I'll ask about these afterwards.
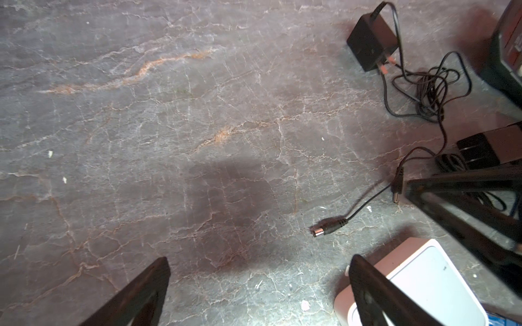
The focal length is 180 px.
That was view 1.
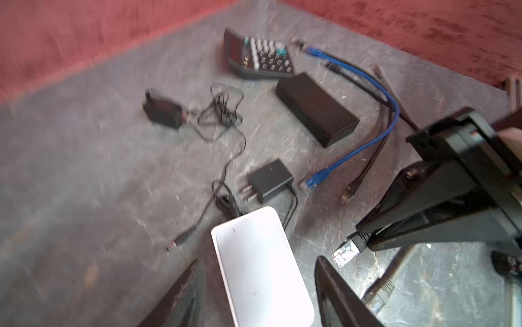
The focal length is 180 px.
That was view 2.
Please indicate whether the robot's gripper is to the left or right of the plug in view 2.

right

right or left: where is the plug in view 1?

right

